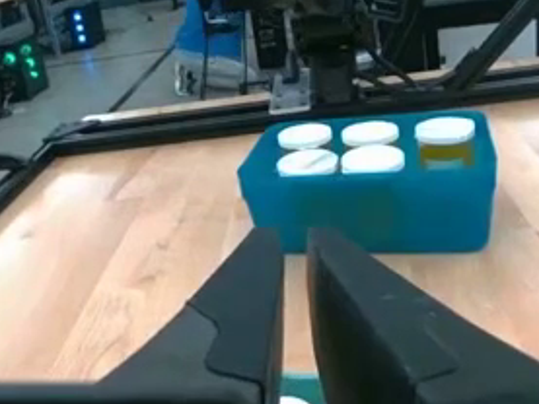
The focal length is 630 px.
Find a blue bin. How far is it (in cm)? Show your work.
Pixel: (417, 210)
Edges: (240, 181), (495, 181)
Span in the image = 495 - 240 = 255 px
Physical span ≈ 17.4 cm
Depth = focal length * physical span / span in the image = 630 * 17.4 / 255 = 43.0 cm
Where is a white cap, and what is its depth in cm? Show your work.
Pixel: (370, 160)
Edges: (341, 160), (403, 160)
Span in the image = 403 - 341 = 62 px
Physical span ≈ 4.4 cm
Depth = focal length * physical span / span in the image = 630 * 4.4 / 62 = 44.7 cm
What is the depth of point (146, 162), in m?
0.731
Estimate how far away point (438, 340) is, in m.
0.066
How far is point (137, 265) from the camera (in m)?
0.502
